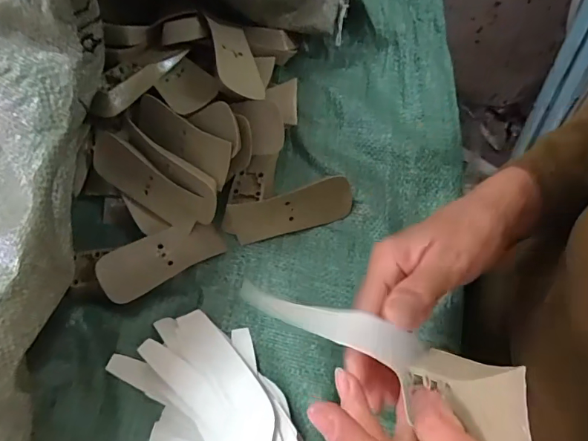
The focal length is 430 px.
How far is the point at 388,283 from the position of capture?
0.254 meters

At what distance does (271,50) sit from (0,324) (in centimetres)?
33.0

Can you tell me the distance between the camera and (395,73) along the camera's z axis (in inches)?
17.63

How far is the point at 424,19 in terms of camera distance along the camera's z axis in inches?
18.12

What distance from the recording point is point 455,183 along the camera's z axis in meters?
0.404

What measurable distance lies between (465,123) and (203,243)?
1.021 m

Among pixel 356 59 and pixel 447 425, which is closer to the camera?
pixel 447 425

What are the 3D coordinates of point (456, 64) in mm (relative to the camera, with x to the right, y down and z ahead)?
(416, -395, 1104)

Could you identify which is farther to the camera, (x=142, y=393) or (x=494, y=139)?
(x=494, y=139)

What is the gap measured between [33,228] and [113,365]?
152 millimetres

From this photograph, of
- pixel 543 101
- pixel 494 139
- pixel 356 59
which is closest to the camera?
pixel 356 59

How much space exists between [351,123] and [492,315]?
8.76 inches

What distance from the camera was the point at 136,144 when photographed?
0.378m

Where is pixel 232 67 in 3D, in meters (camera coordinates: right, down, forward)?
(-0.054, -0.134, 0.381)

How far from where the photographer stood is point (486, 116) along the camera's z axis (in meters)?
1.224

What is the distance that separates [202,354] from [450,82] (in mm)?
353

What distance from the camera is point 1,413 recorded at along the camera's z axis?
25.4 centimetres

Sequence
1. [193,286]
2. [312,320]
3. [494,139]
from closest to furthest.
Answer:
1. [312,320]
2. [193,286]
3. [494,139]

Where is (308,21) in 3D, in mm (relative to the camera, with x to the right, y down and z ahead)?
(14, -192, 422)

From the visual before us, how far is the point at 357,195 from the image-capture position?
0.401 metres

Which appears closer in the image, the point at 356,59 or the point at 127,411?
the point at 127,411

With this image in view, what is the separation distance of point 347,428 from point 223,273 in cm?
23.4

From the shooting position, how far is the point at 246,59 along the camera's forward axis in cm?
40.3
